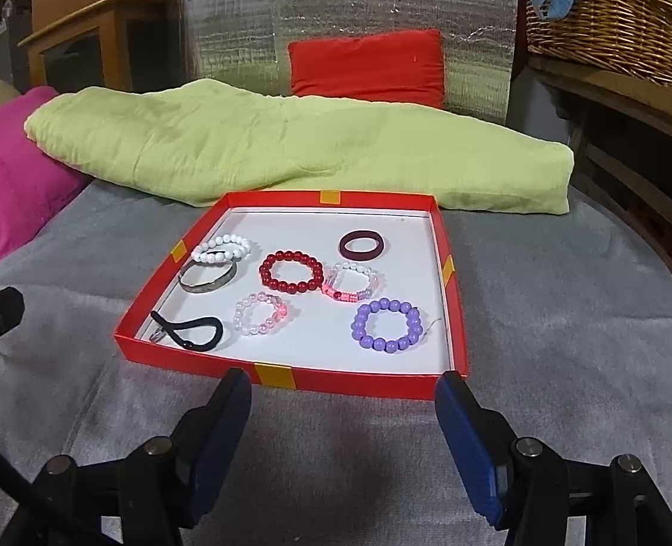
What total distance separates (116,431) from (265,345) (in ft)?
0.449

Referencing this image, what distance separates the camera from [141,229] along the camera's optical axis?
0.448 metres

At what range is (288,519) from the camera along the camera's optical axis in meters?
0.173

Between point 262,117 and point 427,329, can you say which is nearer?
point 427,329

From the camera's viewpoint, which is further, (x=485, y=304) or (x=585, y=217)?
(x=585, y=217)

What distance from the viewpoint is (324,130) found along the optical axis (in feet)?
1.651

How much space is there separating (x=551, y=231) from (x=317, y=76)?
0.730m

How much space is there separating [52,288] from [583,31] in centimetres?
93.8

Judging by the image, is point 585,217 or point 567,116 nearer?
point 585,217

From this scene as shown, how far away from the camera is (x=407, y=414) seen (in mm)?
229

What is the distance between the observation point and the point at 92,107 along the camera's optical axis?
0.477m

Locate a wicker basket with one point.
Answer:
[614,19]

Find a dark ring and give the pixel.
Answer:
(360, 244)

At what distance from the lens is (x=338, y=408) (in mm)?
235

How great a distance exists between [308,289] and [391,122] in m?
0.337

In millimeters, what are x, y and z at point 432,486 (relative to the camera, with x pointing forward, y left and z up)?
(187, -57, -128)

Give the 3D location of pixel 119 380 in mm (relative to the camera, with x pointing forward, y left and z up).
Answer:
(249, 176, -86)

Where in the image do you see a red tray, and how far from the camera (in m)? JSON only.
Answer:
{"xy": [334, 384], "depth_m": 0.237}

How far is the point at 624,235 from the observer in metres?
0.422

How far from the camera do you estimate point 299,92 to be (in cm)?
90.8

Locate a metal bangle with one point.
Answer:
[207, 278]
